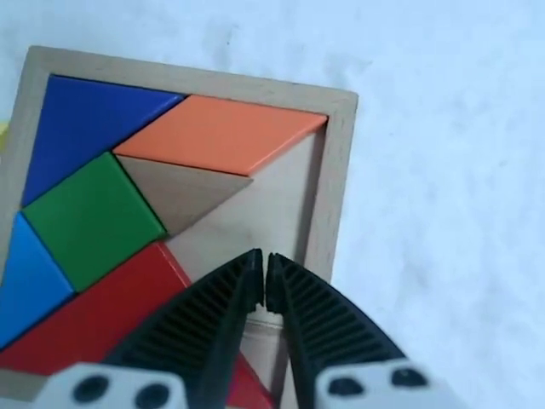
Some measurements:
I need the width of the green square near <94, 221>. I need it in meters. 0.037
What's the length of the vector from the tan triangle near <182, 193> to the green square near <94, 221>, in meters? 0.032
Depth of the green square near <94, 221> from the viewer, in meters? 0.138
